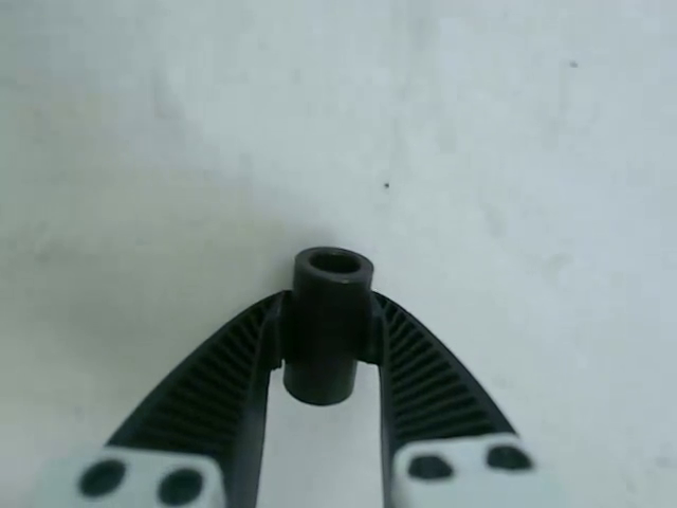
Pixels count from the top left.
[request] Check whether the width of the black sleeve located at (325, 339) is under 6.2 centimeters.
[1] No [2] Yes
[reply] [2]
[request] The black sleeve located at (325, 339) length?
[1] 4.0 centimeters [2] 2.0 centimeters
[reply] [1]
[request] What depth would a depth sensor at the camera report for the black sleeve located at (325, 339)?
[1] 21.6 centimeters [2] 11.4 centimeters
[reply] [2]
